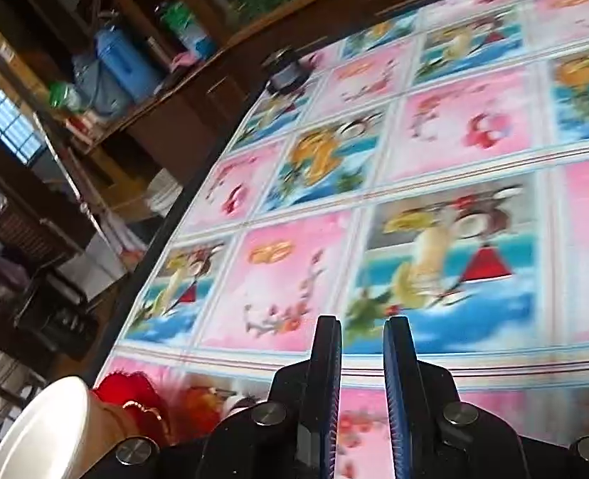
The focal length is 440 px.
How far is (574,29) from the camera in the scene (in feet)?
1.061

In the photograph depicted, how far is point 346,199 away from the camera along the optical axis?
366 mm

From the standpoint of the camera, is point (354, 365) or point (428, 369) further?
point (354, 365)

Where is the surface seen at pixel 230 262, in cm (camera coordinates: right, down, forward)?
(-6.1, 2.2, 41.7)

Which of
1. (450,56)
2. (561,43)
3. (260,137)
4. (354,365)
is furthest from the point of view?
(260,137)

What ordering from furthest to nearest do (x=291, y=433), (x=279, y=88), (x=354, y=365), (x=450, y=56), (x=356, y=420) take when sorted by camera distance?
1. (x=279, y=88)
2. (x=450, y=56)
3. (x=354, y=365)
4. (x=356, y=420)
5. (x=291, y=433)

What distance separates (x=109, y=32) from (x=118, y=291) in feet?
3.472

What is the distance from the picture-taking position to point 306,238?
36.5 centimetres

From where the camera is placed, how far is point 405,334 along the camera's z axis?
10.6cm

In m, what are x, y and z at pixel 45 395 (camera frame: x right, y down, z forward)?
(-0.200, 0.121, 0.290)

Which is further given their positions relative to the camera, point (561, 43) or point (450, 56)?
point (450, 56)

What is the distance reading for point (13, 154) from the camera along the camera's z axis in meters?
3.278

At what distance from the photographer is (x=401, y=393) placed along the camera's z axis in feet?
0.283

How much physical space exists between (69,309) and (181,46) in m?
1.043

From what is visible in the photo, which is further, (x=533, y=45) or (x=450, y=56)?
(x=450, y=56)

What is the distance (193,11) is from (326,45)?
0.966 m

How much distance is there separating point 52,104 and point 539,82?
2166 millimetres

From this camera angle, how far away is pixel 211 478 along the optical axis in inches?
2.55

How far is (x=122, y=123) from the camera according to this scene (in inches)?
68.27

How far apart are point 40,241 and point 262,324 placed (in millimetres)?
3982

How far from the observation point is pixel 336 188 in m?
0.384

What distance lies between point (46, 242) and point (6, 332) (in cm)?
275.6

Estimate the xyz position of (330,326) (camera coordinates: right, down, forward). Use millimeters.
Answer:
(9, 23, 113)
